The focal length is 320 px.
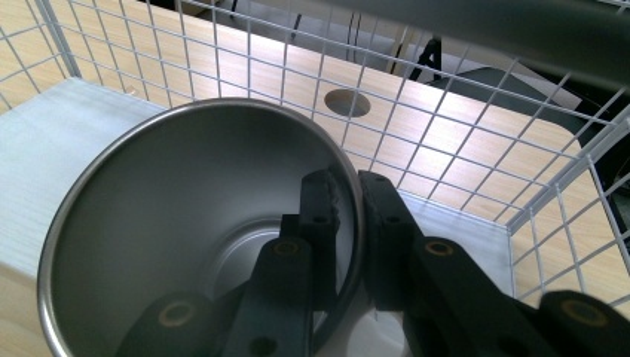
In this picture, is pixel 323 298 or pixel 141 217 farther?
pixel 141 217

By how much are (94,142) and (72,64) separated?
4.19 inches

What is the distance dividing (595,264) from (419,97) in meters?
0.216

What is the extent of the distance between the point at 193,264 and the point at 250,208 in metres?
0.039

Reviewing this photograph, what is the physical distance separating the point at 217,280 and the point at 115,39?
0.337m

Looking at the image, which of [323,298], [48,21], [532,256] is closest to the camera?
[323,298]

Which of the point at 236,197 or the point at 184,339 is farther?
the point at 236,197

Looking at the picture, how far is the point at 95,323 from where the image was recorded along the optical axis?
0.095 meters

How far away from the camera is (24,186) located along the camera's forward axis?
21.0 centimetres

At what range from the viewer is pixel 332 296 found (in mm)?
79

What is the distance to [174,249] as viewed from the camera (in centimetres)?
15.5

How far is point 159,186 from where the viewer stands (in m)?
0.145

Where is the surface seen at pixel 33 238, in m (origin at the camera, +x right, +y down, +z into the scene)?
(-0.164, 0.035, 0.187)

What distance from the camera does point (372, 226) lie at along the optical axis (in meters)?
0.083

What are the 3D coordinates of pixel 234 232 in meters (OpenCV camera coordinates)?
(-0.043, 0.029, 0.174)

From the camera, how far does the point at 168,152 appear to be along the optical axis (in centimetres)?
14.0

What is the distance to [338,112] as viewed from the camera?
0.332 meters

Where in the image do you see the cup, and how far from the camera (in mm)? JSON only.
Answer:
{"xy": [201, 223], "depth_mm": 166}
